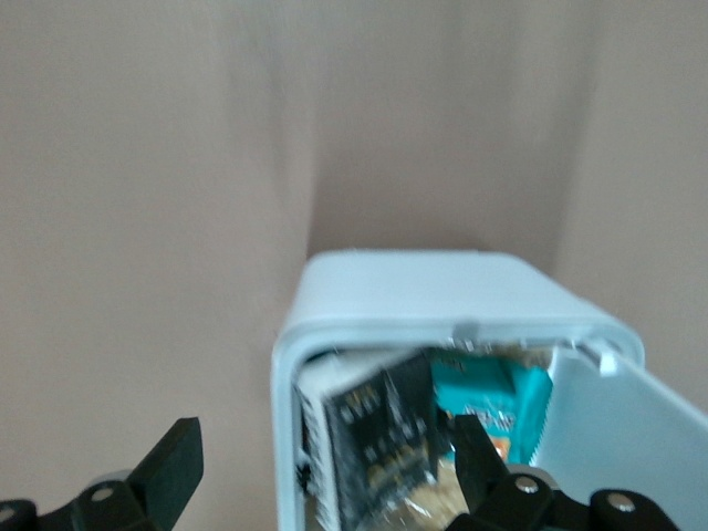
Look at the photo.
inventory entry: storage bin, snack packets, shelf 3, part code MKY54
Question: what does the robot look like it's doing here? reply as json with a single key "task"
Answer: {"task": "reaching into a container of packets"}

Question: Is the turquoise wrapper seen at (492,404) located more distant from the camera compared to the spot at (281,263)?
Answer: No.

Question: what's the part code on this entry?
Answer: it's MKY54

Question: Quick one: depth of the spot at (315,331), in cm?
Answer: About 15.9 cm.

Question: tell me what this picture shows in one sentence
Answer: a black two-fingered gripper is in front of a pale plastic bin with a few wrapped packets inside, against a plain beige background.

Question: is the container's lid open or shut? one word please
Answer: open

